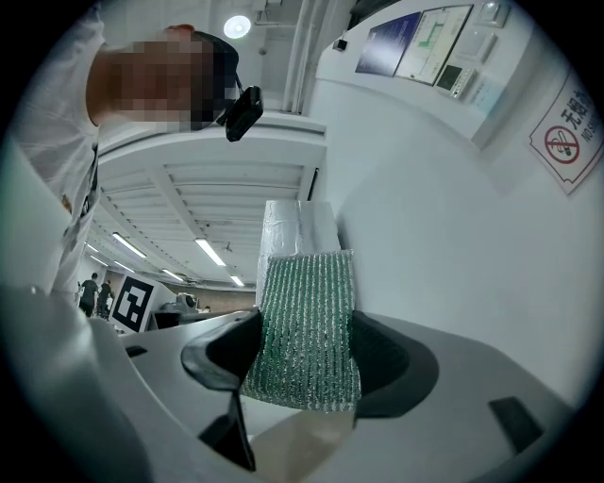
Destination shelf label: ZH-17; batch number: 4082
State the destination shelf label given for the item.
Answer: The destination shelf label is ZH-17.
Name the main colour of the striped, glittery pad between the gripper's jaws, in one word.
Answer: Green
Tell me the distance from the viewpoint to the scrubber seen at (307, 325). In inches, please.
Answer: Somewhere near 3.5 inches.
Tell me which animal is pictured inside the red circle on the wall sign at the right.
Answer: The red circle on that sign shows a crossed-out cigarette, not an animal.
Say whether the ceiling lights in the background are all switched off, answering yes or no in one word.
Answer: No
